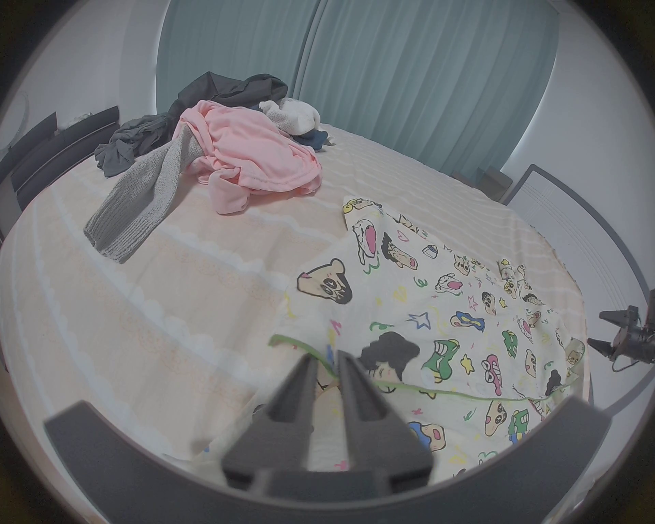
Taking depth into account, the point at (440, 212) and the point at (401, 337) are 397 mm apart.
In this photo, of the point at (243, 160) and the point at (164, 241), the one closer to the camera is the point at (164, 241).
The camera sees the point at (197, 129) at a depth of 178 mm.
